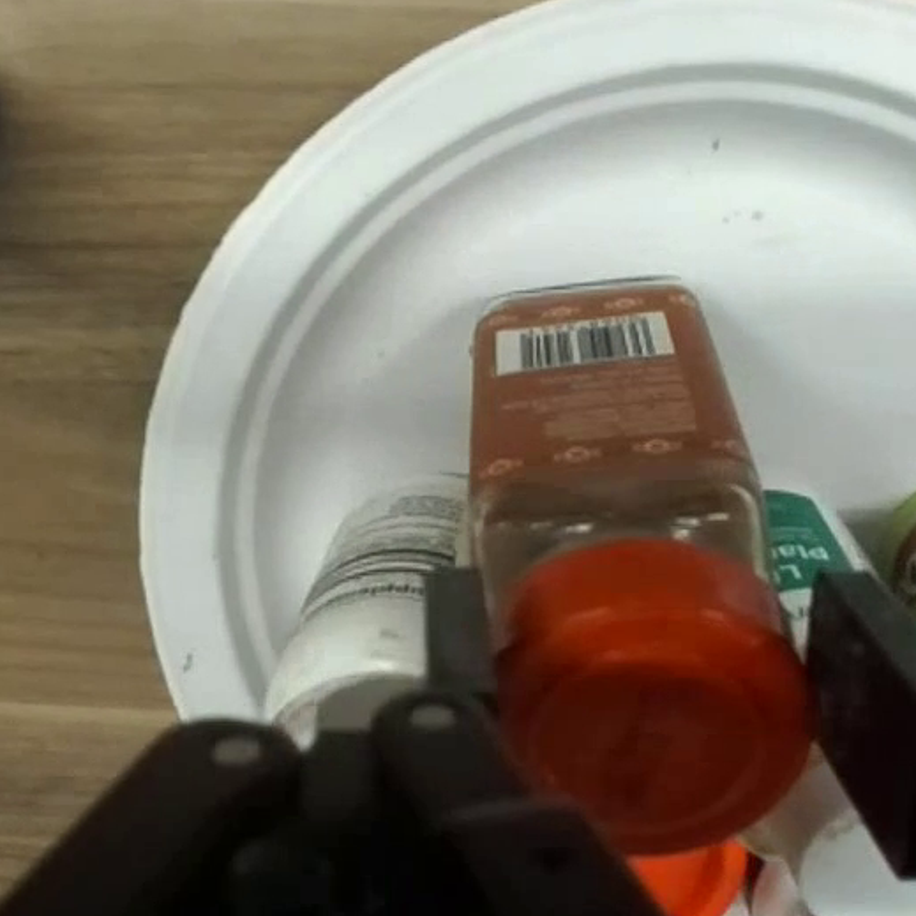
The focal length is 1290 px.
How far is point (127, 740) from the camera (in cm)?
29.8
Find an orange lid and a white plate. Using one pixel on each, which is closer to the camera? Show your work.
Orange lid: pixel (652, 675), depth ≈ 15.8 cm
White plate: pixel (770, 136), depth ≈ 23.9 cm
Comparison: 15.8 < 23.9
Closer: orange lid
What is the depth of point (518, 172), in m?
0.242
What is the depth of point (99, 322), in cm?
26.3
